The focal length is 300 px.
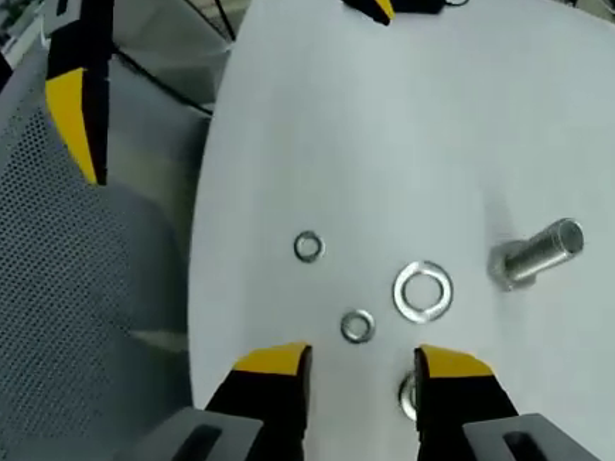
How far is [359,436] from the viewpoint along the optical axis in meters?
0.142

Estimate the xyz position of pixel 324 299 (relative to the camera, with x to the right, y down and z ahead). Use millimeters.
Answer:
(9, 40, 172)

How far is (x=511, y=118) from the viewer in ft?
0.609

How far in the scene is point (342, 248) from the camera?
0.179 meters

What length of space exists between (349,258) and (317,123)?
0.103 metres

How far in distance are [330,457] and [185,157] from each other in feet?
0.787

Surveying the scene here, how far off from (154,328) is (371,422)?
6.00 inches

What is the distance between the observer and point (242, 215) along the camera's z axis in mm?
199

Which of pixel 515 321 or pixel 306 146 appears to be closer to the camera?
pixel 515 321

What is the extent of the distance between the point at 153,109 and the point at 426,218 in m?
0.214

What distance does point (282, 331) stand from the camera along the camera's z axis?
0.560 ft

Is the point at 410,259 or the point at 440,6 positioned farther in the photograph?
the point at 440,6

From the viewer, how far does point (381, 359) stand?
0.155 metres

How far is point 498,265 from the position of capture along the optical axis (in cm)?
15.1

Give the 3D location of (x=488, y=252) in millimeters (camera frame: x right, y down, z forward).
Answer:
(110, 15, 160)

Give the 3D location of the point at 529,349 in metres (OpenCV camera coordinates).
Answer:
(0.132, 0.076, 0.136)

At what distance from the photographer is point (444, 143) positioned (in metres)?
0.189

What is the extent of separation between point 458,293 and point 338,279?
72 millimetres

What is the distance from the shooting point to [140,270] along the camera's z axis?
182mm

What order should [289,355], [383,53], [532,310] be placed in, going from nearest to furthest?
[289,355]
[532,310]
[383,53]

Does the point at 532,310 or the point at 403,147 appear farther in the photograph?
the point at 403,147

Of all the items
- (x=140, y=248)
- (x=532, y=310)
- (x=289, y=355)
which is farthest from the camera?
(x=140, y=248)

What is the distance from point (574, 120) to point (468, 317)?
20.8 centimetres
